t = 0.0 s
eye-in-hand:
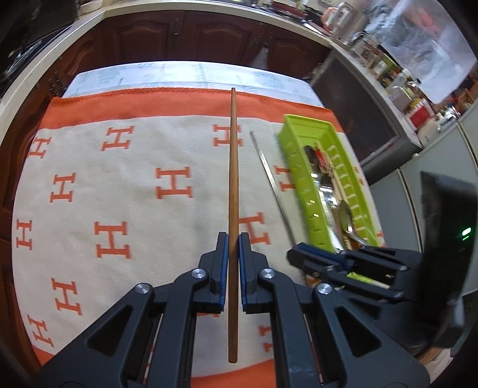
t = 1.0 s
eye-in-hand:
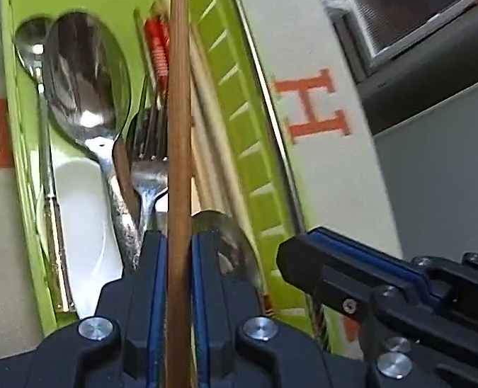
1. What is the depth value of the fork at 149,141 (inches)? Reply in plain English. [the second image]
Seen from the camera, the fork at 149,141 lies at a depth of 8 inches.
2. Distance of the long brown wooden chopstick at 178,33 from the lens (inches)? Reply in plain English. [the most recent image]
Seen from the camera, the long brown wooden chopstick at 178,33 lies at a depth of 5 inches.
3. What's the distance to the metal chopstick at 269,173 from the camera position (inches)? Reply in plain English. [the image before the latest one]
The estimated depth of the metal chopstick at 269,173 from the camera is 10 inches.
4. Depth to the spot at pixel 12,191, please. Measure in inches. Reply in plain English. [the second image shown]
In camera coordinates, the spot at pixel 12,191 has a depth of 7 inches.
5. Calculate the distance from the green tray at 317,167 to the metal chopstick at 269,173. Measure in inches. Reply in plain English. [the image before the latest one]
distance from the green tray at 317,167 to the metal chopstick at 269,173 is roughly 3 inches
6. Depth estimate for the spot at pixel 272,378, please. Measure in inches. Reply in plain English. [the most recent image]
The image puts the spot at pixel 272,378 at a depth of 3 inches.
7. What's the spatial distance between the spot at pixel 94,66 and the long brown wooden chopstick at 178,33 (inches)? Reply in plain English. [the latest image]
The estimated distance from the long brown wooden chopstick at 178,33 to the spot at pixel 94,66 is 2 inches.
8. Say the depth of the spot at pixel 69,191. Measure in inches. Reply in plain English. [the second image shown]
The spot at pixel 69,191 has a depth from the camera of 7 inches.
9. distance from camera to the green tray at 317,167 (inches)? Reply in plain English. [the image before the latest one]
From where the picture was taken, the green tray at 317,167 is about 10 inches away.
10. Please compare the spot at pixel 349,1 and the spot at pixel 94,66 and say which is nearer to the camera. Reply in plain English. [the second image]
Measured from the camera, the closer of the spot at pixel 349,1 and the spot at pixel 94,66 is the spot at pixel 94,66.
